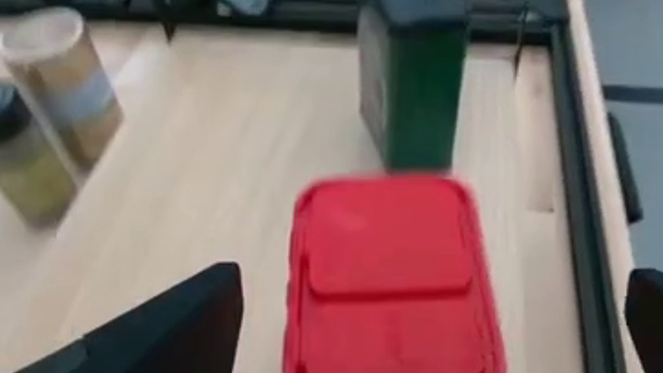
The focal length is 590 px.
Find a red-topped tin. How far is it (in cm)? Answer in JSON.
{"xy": [391, 333], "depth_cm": 12.9}
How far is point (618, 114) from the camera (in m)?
1.601
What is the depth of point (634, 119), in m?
1.590
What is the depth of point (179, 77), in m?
0.321
